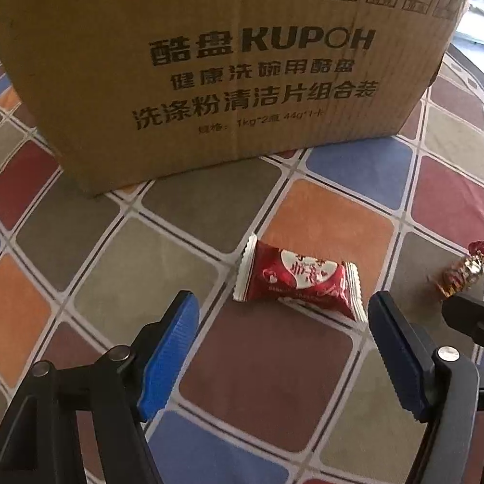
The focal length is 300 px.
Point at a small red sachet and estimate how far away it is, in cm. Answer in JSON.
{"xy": [287, 277], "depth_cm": 13.1}
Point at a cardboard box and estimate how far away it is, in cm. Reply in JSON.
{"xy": [159, 42], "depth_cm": 9.4}
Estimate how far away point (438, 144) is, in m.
0.217
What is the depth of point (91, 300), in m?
0.133
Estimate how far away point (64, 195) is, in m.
0.161
